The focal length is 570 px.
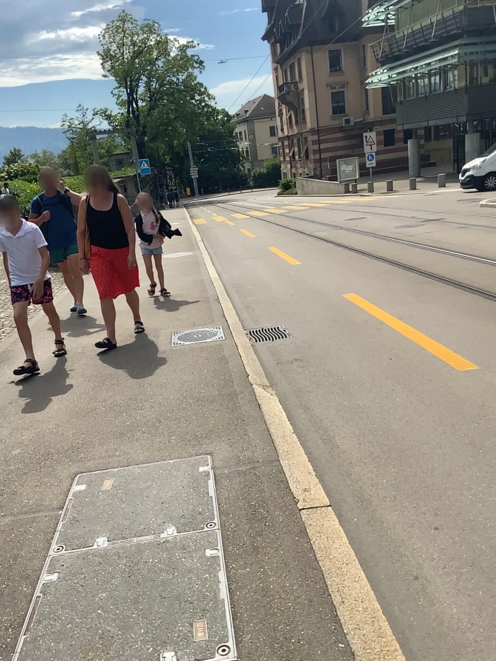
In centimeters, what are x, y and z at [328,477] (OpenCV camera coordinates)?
(41, 75, 293)

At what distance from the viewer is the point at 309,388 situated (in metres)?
4.08

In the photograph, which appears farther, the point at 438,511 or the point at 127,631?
the point at 438,511

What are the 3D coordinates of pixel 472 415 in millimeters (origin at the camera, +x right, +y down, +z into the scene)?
(1333, 504, 3374)

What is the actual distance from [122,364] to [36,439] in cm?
137

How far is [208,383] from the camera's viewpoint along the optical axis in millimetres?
4204

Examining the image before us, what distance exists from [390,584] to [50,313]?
3.42 metres

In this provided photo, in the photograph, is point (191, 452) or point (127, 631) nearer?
point (127, 631)

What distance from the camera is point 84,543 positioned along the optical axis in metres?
2.44

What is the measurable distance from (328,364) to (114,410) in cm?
170

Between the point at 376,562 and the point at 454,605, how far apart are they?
335 mm

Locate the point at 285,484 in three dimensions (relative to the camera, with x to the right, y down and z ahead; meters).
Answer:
(0.18, 0.75, 2.75)

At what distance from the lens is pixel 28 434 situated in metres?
3.56

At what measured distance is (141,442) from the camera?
11.0 feet

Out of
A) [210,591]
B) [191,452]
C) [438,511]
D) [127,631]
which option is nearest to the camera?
[127,631]

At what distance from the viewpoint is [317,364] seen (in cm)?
453

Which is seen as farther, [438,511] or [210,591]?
[438,511]

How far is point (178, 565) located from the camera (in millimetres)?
2242

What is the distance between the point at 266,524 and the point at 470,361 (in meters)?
2.45

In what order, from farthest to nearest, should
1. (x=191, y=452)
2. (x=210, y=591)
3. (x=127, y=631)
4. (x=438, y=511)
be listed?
(x=191, y=452), (x=438, y=511), (x=210, y=591), (x=127, y=631)

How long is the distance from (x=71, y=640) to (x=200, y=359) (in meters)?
2.97

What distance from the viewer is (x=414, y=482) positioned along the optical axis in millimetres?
2780

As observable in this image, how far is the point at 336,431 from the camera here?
11.2ft
